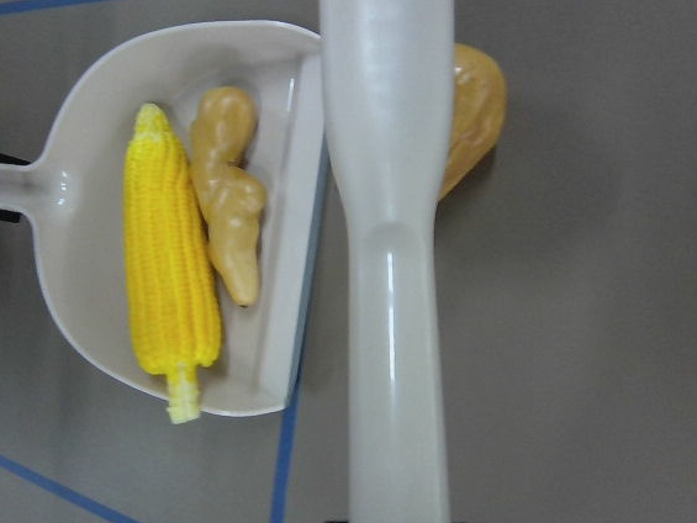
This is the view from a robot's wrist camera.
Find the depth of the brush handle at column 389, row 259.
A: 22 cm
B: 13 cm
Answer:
B
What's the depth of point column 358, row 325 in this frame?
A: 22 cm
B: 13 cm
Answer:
B
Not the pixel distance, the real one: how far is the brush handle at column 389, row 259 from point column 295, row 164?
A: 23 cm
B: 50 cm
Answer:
A
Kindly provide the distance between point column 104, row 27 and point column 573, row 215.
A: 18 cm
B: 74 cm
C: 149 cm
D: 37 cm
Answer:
D
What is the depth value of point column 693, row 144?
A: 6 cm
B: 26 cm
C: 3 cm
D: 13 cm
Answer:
B
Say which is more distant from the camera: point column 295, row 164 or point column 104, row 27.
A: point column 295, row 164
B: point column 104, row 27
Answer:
B
